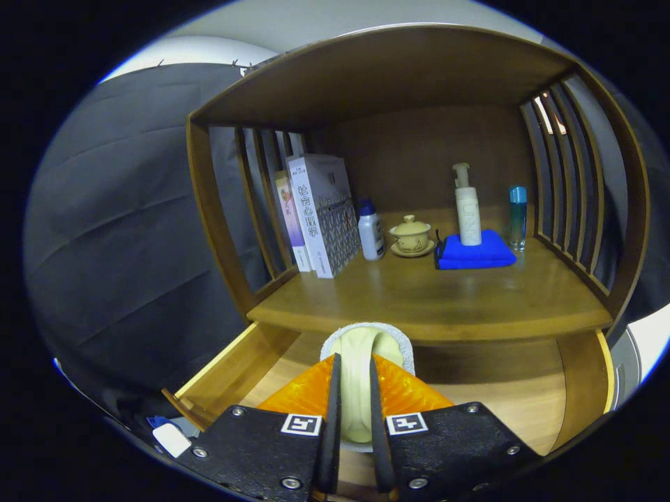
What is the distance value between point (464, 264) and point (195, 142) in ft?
1.562

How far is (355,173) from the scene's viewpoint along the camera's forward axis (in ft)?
1.681

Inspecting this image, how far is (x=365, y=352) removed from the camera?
12.1 cm

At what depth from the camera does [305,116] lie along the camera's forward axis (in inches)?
15.39

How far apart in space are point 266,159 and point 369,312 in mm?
362

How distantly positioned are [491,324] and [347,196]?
39.1cm

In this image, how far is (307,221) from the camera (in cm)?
38.4

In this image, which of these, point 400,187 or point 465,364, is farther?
point 400,187

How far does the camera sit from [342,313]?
0.969 feet

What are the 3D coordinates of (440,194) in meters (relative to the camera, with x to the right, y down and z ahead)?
(0.230, -0.147, 0.452)

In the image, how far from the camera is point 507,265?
0.298m

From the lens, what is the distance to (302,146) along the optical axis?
1.655 feet

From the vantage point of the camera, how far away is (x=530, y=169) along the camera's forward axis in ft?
1.085

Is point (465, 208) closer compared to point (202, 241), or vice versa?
point (465, 208)

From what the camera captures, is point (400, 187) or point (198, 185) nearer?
point (198, 185)

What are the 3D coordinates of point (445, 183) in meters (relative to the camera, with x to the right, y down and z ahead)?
(0.237, -0.173, 0.436)

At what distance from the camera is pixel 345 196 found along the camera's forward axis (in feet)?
1.541

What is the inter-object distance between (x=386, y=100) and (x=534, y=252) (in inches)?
17.52

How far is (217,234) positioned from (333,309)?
210 millimetres

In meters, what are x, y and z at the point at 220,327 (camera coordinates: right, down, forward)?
(-0.487, 0.357, 0.820)

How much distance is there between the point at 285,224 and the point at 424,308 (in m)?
0.313

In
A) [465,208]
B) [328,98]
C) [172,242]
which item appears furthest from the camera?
[172,242]

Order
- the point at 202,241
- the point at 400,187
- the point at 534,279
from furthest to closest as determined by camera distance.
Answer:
the point at 202,241 > the point at 400,187 > the point at 534,279
